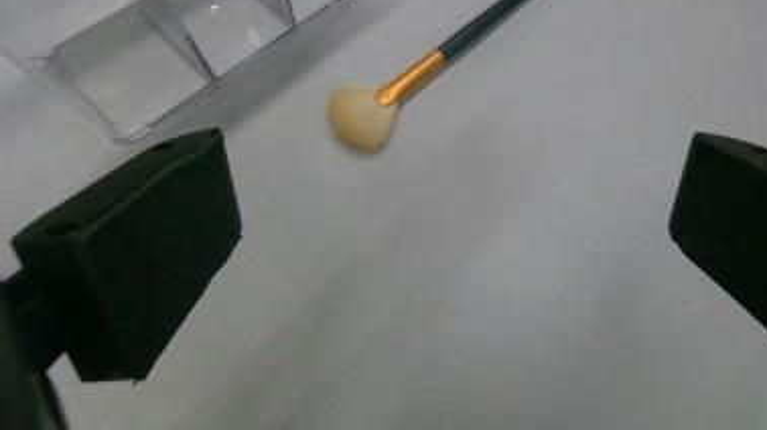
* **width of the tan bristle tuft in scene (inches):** 1.0
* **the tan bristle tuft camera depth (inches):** 6.9
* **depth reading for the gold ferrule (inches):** 7.3
